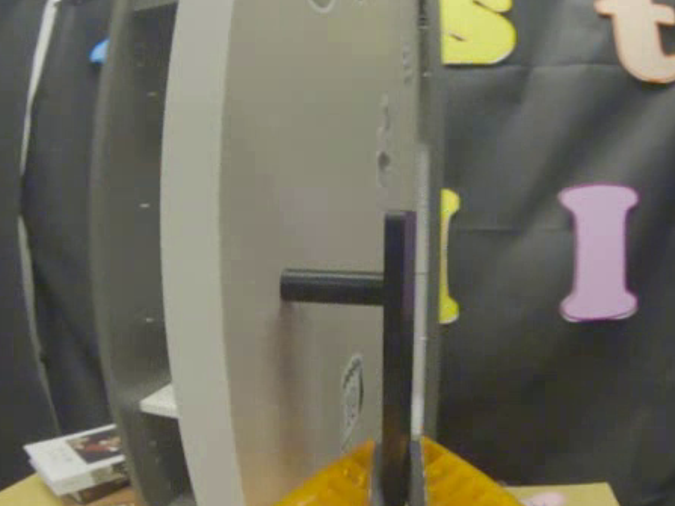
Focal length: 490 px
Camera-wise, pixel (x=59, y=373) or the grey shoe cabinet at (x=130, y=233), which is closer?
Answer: The grey shoe cabinet at (x=130, y=233).
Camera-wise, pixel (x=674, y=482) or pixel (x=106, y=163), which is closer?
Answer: Pixel (x=106, y=163).
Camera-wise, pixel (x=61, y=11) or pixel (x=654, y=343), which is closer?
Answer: Pixel (x=654, y=343).
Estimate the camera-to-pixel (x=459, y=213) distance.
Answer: ~1002mm.
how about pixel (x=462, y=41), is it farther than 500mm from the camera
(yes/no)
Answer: Yes.
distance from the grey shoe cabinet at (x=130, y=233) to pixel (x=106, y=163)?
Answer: ~107mm.
